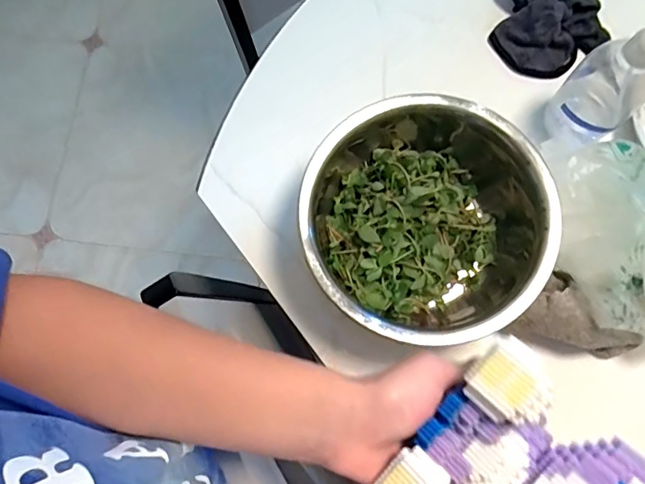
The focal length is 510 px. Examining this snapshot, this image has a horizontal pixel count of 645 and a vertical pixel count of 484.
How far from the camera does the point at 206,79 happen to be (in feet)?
4.959

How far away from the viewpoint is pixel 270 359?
31.3cm

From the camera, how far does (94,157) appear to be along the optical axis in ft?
4.766

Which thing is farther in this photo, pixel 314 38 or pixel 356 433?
pixel 314 38

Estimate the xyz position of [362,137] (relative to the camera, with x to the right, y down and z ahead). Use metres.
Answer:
(0.047, -0.121, 0.587)

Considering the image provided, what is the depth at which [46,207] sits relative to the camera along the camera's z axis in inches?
59.62

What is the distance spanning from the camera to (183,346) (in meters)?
0.309

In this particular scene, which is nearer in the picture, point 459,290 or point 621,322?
point 621,322

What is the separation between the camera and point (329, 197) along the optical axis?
57.0cm

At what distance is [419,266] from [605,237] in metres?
0.181

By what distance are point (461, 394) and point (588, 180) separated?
11.71 inches

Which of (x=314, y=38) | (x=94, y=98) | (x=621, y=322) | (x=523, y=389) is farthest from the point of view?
(x=94, y=98)

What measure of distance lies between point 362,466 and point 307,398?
58 millimetres

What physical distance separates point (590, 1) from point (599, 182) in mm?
274

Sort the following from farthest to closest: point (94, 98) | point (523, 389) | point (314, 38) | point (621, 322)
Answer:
point (94, 98) → point (314, 38) → point (621, 322) → point (523, 389)

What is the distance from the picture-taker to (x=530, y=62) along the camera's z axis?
2.085ft

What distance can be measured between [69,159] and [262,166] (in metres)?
1.060

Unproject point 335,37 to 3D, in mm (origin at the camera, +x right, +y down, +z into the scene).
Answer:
(16, -257, 635)

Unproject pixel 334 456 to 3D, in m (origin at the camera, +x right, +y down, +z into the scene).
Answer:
(0.007, 0.130, 0.307)

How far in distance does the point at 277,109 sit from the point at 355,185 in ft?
0.533

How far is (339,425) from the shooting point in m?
0.301

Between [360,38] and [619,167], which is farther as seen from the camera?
[360,38]

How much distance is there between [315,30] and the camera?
2.083 feet
